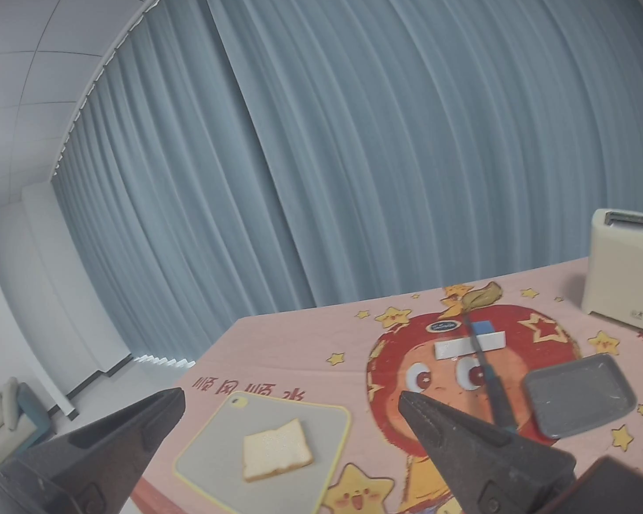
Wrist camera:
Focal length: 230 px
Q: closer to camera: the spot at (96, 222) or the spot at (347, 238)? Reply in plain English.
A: The spot at (347, 238).
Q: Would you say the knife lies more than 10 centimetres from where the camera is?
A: Yes.
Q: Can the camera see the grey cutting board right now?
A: Yes.
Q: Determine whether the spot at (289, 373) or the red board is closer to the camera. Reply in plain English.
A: I can't spot any red board.
